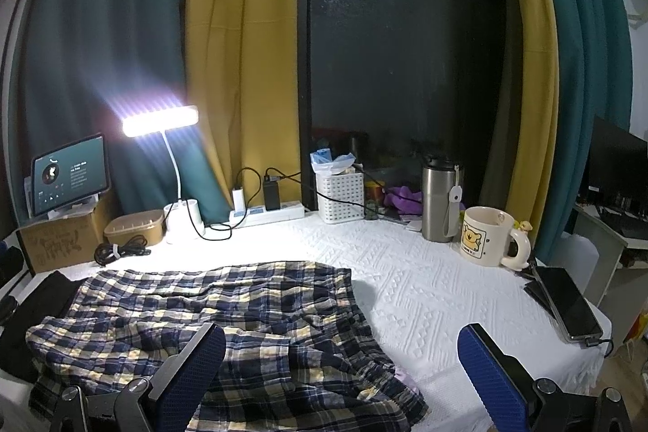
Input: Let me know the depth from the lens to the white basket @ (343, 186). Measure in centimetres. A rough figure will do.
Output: roughly 61cm
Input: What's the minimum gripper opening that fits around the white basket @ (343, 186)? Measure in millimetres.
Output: roughly 108mm
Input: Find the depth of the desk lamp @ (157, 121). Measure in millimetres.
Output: roughly 405mm
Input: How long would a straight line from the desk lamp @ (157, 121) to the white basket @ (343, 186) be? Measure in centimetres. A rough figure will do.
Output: roughly 42cm
